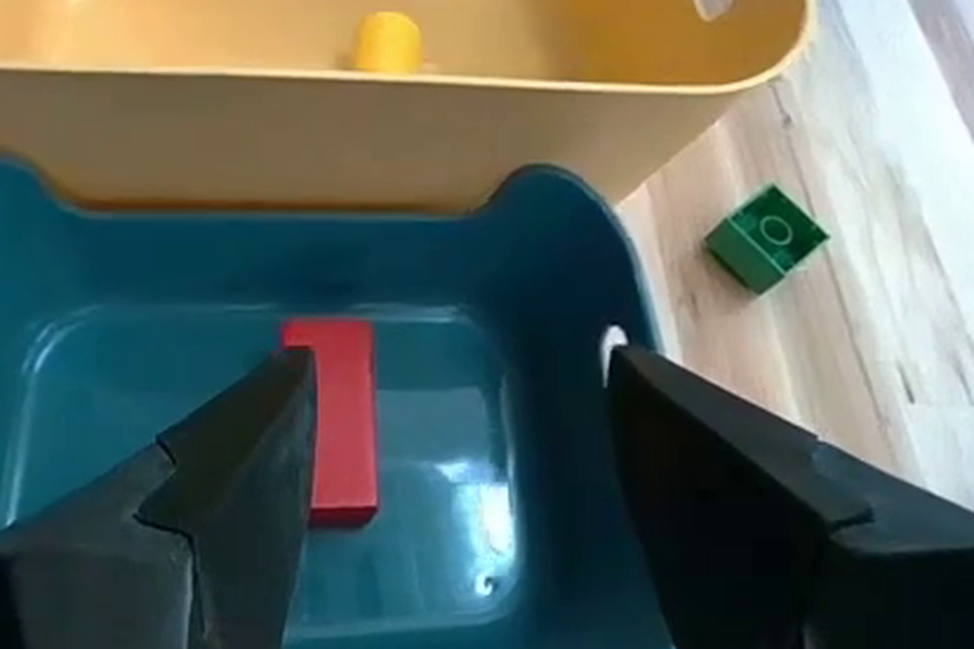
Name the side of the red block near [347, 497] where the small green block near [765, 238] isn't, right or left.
Left.
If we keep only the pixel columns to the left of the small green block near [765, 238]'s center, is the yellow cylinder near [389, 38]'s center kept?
Yes.
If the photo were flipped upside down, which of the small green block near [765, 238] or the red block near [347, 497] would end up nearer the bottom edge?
The small green block.
